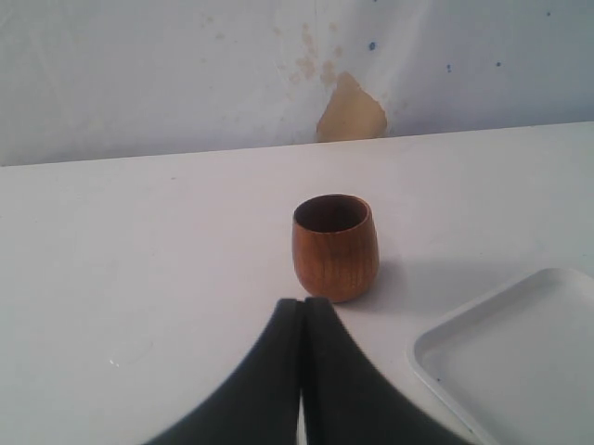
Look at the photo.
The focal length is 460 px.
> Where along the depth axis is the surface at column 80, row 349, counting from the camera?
39.1 centimeters
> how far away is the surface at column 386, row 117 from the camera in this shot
70.8 centimeters
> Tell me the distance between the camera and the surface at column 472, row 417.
28.9 centimeters
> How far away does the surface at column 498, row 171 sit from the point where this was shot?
57.1 centimeters
